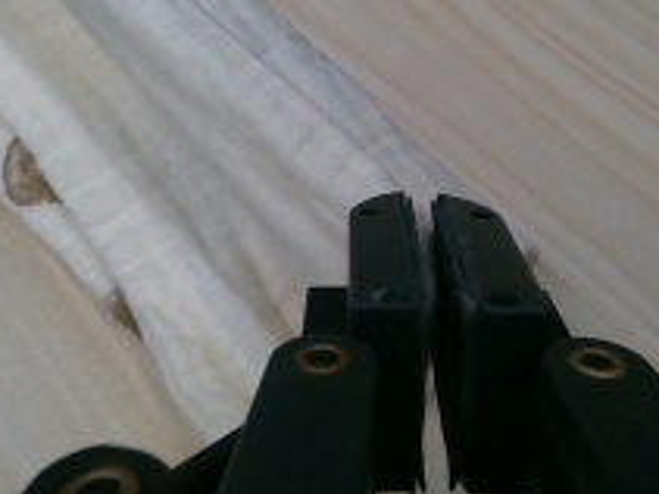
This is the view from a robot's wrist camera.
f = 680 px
Point [632, 45] or point [520, 429]: which one is nearer the camera?
point [520, 429]

From where this photo was taken, how far away is point [310, 392] (inches)?
about 2.6 in

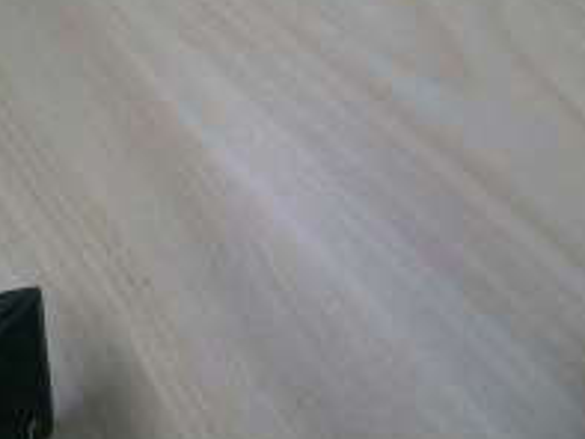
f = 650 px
Point [126, 378] or point [69, 111]: which one is nearer the camera?
point [126, 378]

From where this photo was taken, how far away is point [271, 301] (inches)?
about 4.2 in

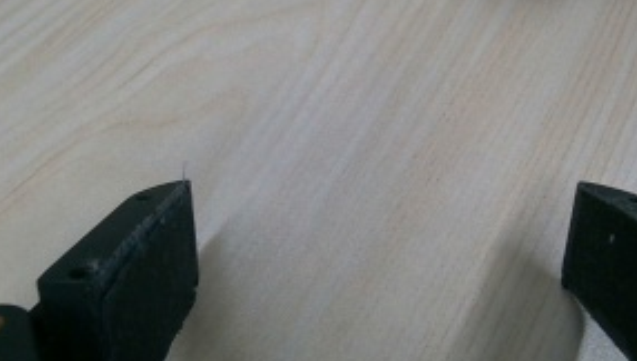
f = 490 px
Point [277, 186] or point [277, 12]: which one is nearer the camera?
point [277, 186]

From where this photo was taken, how far away is point [257, 99] (inches)?
about 5.0 in

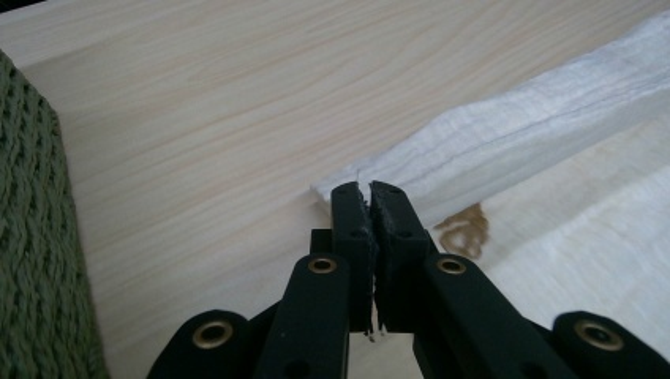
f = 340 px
Point [94, 281] or point [105, 190]: which one is nearer the camera?
point [94, 281]

From where this photo was taken, how far away is point [451, 150] (inches)?
about 7.5 in

